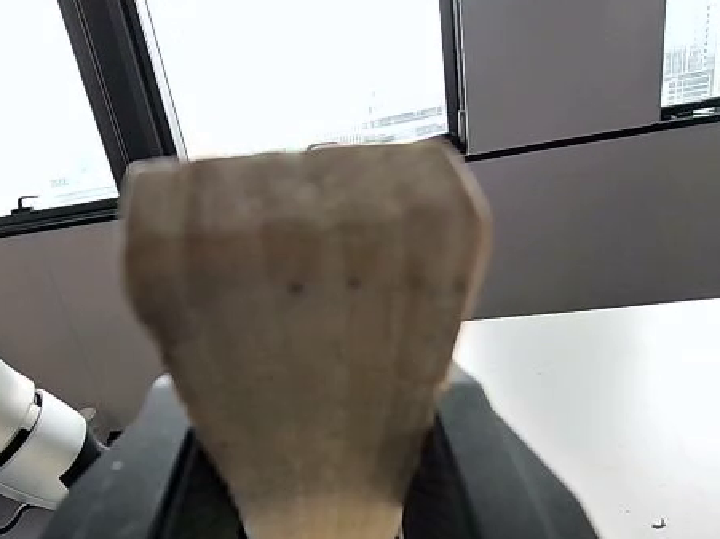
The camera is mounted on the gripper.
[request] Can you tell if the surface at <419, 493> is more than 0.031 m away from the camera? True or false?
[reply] true
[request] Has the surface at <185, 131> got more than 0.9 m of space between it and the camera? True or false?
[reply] true
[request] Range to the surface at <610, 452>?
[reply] 0.493 m
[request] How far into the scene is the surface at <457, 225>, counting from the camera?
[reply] 0.052 m
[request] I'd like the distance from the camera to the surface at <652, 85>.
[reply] 1.282 m
